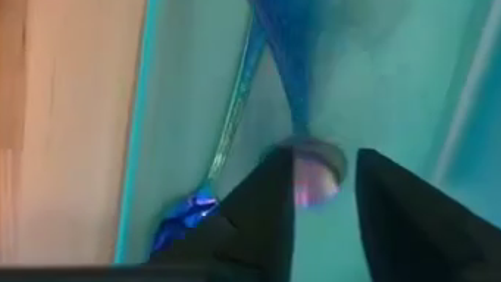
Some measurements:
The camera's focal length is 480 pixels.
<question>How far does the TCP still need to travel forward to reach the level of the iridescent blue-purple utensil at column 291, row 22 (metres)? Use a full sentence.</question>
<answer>The forward offset of the iridescent blue-purple utensil at column 291, row 22 from the gripper's fingertips along the gripper's axis is 0.128 metres.</answer>
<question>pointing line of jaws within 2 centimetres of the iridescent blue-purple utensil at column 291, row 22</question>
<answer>yep</answer>
